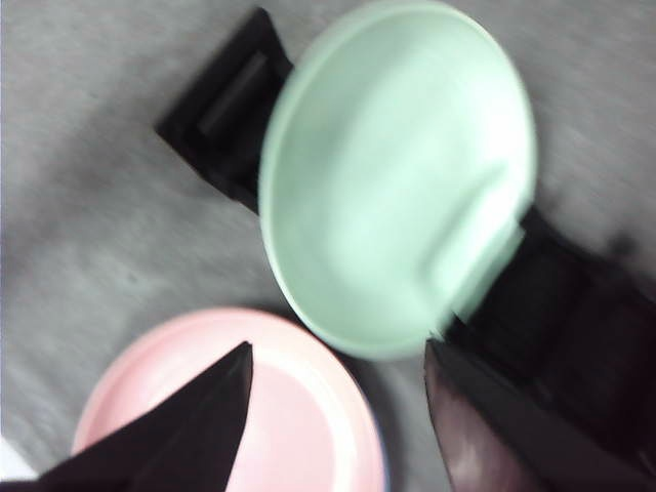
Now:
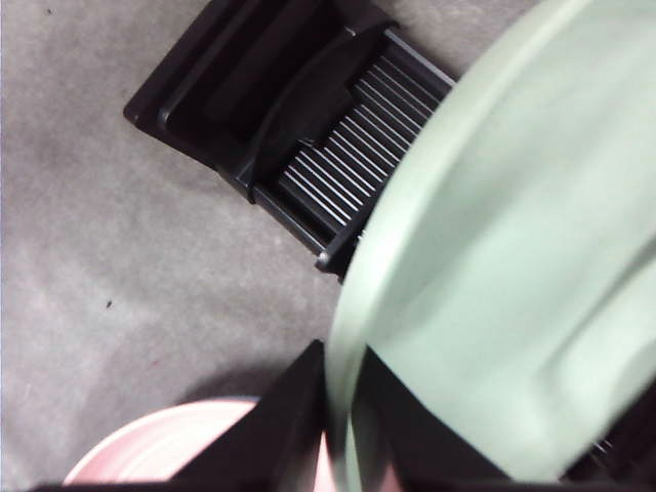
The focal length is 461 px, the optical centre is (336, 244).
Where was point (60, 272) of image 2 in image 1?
[97, 260]
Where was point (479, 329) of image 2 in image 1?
[365, 229]
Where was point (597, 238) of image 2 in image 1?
[429, 181]
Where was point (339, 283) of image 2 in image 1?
hidden
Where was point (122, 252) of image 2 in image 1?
[142, 242]
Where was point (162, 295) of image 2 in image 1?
[170, 268]
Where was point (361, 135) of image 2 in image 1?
hidden
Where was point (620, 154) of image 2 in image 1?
[424, 127]
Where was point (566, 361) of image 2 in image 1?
[431, 266]
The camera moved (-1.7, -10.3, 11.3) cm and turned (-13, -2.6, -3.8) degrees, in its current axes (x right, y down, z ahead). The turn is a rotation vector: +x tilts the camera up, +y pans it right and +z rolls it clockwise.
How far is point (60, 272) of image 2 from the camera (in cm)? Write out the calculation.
Match in image 1: (97, 260)
Lens distortion: small
Corrected for the turn = (97, 260) rotated by (13, 2.6, 3.8) degrees = (121, 140)
Shift in y = 140 − 272 = -132 px
Pixels from centre = 140 − 244 = -104 px
Depth = (focal length × move down − pixels from centre × move ahead) ÷ shift = (461 × (-10.3) − (-104) × 11.3) ÷ (-132) = (-4748.3 − (-1175.2)) ÷ (-132) = -3573.1 ÷ (-132) = 27.1 cm
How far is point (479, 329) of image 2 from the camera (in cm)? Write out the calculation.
Match in image 1: (365, 229)
Lens distortion: small
Corrected for the turn = (365, 229) rotated by (13, 2.6, 3.8) degrees = (392, 124)
Shift in y = 124 − 329 = -205 px
Pixels from centre = 124 − 244 = -120 px
Depth = (focal length × move down − pixels from centre × move ahead) ÷ shift = (461 × (-10.3) − (-120) × 11.3) ÷ (-205) = (-4748.3 − (-1356)) ÷ (-205) = -3392.3 ÷ (-205) = 16.5 cm
